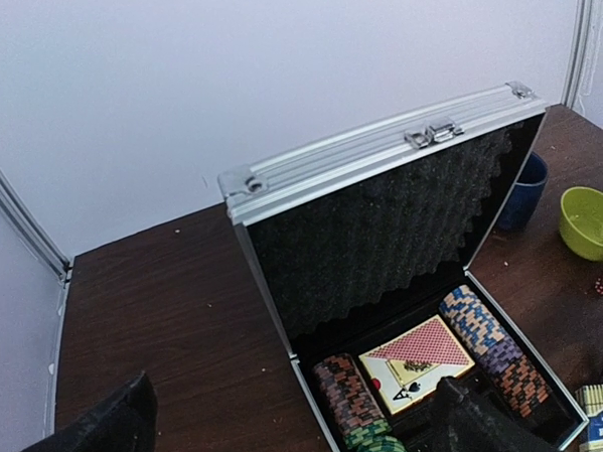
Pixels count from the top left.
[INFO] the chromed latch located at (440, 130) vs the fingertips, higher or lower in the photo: Higher
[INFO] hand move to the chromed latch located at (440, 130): Right by 6.7 cm, then up by 6.8 cm, then forward by 8.4 cm
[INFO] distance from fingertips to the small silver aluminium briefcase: 12.6 cm
